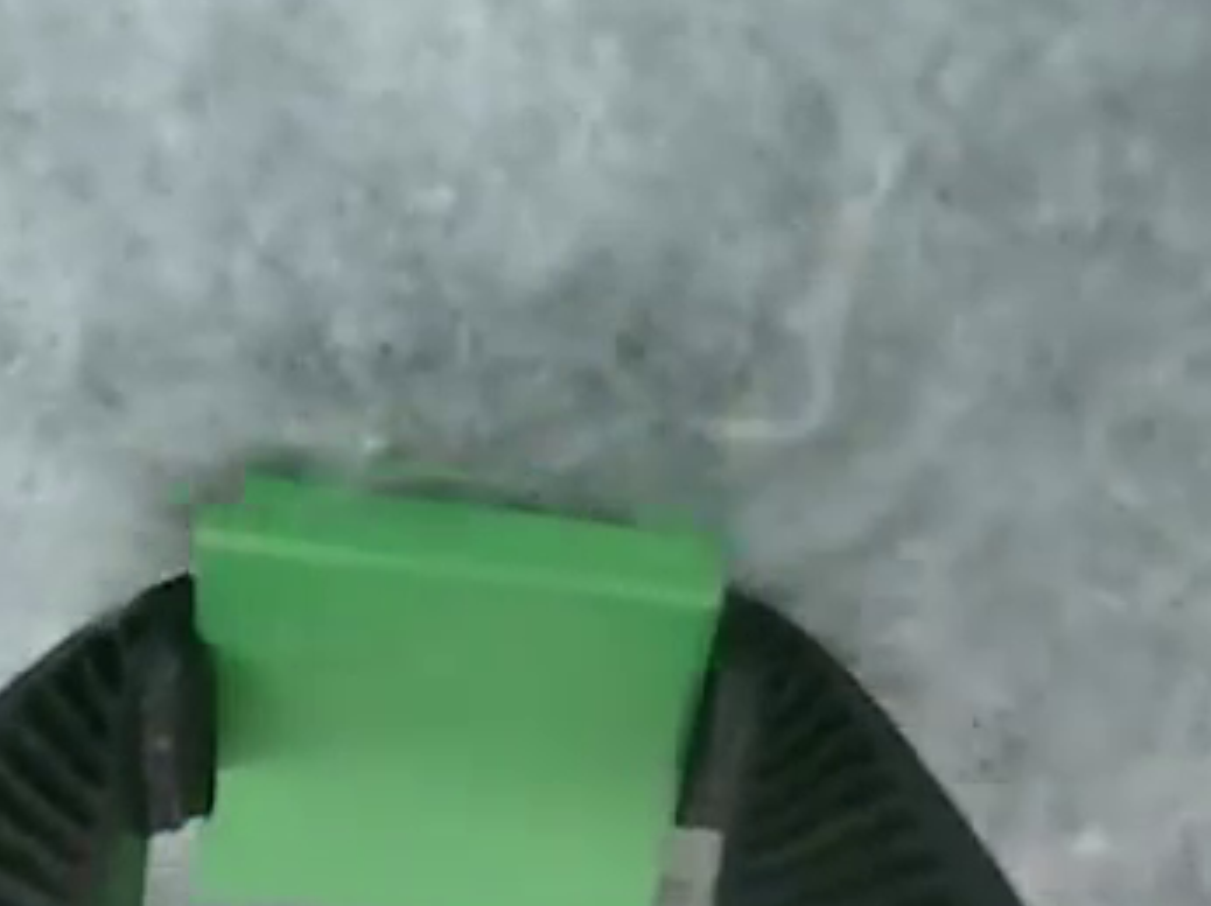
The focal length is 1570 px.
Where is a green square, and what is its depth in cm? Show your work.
Position in the image: (456, 680)
Edge pixels: (217, 685), (681, 750)
Size in pixels = sqrt((681 - 217)**2 + (750 - 685)**2) = 469 px
Physical size ~ 3.4 cm
Distance = focal length * physical size / size in pixels = 1570 * 3.4 / 469 = 11.4 cm
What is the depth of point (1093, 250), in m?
0.105
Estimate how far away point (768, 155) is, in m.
0.103
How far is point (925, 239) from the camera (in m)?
0.105
